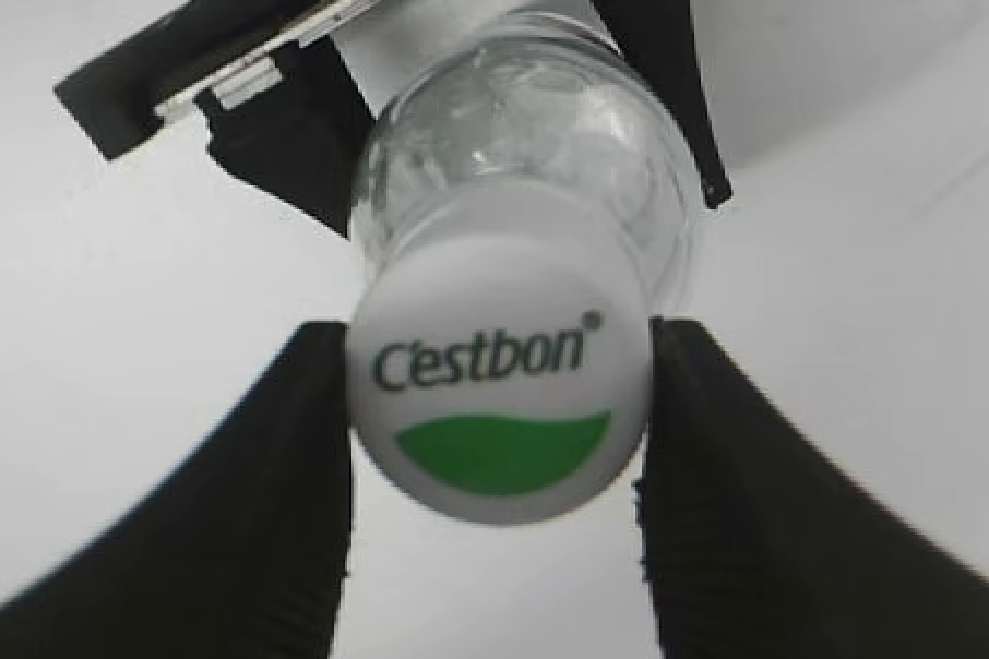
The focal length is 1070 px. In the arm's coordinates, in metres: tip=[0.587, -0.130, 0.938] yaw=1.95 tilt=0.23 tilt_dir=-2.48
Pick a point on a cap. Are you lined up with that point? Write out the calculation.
Cap: at (496, 389)
Where the gripper would land: (500, 409)
Error right in the image: about 0.001 m
Error up in the image: about 0.010 m
Image right, in the arm's axes = (cos(yaw), sin(yaw)) = (cos(1.95), sin(1.95)) = (-0.370, 0.929)
Image up, in the arm's axes = (-sin(yaw), cos(yaw)) = (-0.929, -0.370)
Move = error right * image right + error up * image up = 0.001 * (-0.370, 0.929) + 0.010 * (-0.929, -0.370) = (-0.010, -0.003) m
Goal = tip + move = (0.587, -0.130) + (-0.010, -0.003) = (0.577, -0.133) m
Distance to move = sqrt((-0.010)^2 + (-0.003)^2) = 0.010 m
Lined up (within 0.02 m)? 0.010 < 0.02, so yes
